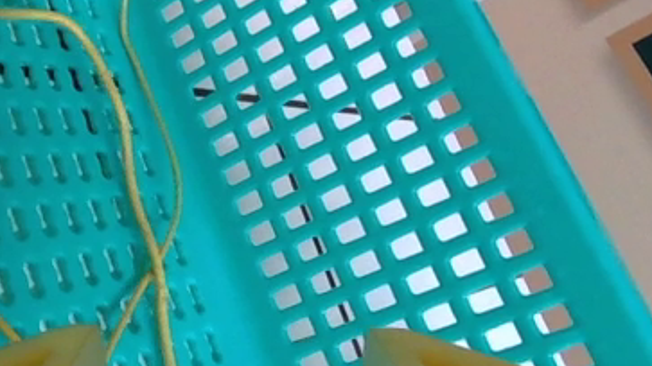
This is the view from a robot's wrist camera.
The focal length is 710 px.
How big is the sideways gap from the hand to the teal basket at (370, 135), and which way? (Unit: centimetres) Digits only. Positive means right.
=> 4.5
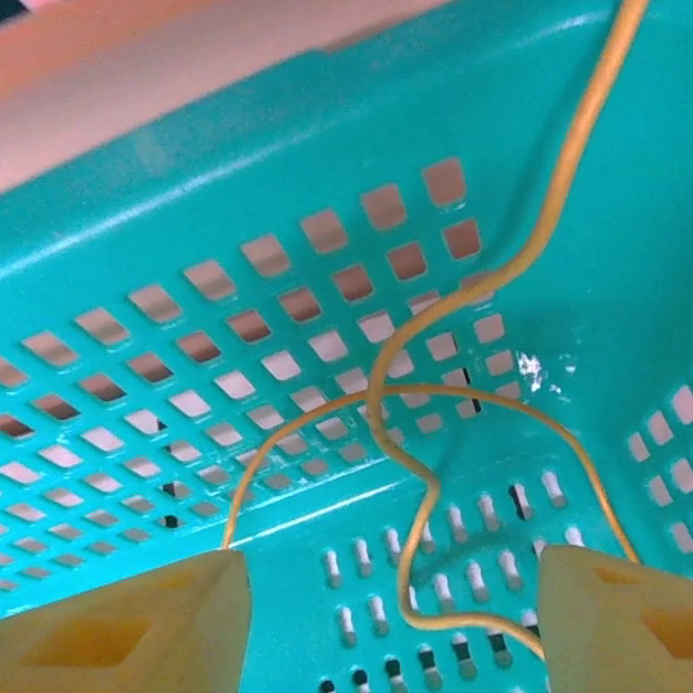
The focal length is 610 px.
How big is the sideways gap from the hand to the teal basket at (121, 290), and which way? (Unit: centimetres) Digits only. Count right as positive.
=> -4.4
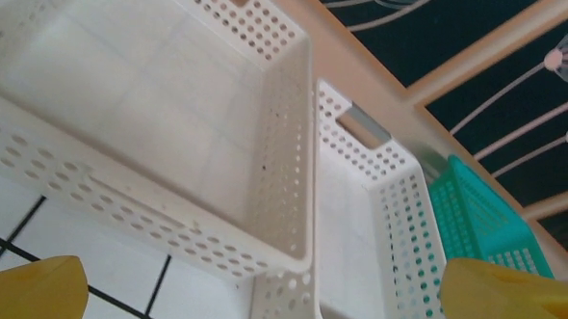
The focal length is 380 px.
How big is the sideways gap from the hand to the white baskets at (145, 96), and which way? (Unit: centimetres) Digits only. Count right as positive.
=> -10.9
